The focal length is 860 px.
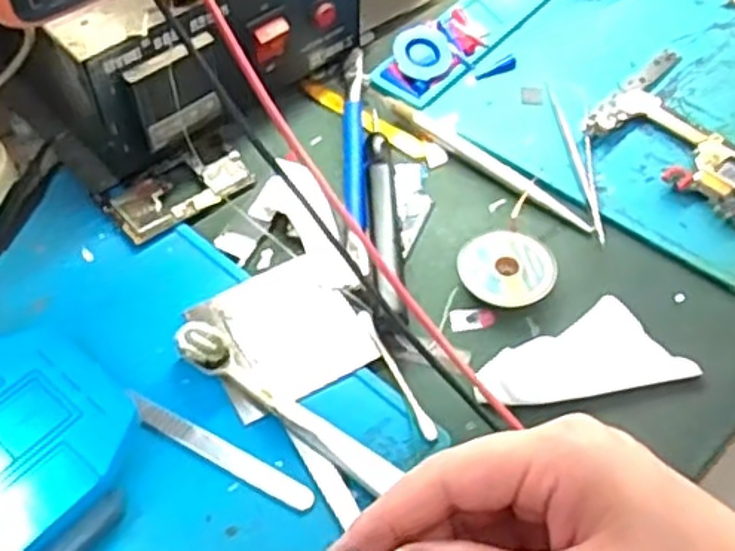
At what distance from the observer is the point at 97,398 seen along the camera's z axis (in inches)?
13.81

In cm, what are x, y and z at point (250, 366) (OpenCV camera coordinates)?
(-5.1, 3.9, 37.9)

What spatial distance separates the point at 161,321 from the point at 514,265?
0.167 m

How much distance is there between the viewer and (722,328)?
396 mm

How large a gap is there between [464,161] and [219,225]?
13.4cm

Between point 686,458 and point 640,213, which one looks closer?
point 686,458

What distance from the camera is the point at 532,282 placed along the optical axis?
15.78 inches

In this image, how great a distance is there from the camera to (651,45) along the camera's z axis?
0.517m

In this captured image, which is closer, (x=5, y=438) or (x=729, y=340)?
(x=5, y=438)

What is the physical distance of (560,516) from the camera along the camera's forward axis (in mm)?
255

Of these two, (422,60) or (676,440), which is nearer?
(676,440)

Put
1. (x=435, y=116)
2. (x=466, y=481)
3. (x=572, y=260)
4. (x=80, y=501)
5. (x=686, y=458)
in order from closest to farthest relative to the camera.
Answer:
1. (x=466, y=481)
2. (x=80, y=501)
3. (x=686, y=458)
4. (x=572, y=260)
5. (x=435, y=116)

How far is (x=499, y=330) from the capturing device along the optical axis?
0.399 metres

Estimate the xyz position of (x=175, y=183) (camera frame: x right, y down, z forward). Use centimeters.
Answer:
(-9.9, -4.8, 44.6)

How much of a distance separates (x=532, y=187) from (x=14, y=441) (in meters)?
0.267

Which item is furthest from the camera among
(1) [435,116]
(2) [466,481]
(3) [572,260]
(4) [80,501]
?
(1) [435,116]

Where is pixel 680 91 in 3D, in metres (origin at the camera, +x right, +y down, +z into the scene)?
(0.182, -0.107, 0.492)

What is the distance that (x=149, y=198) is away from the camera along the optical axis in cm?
43.8

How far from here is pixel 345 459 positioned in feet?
1.141

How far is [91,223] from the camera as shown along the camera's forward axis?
43.2 cm

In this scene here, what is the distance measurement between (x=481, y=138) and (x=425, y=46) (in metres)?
0.069

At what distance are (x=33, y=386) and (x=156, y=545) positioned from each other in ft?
0.265
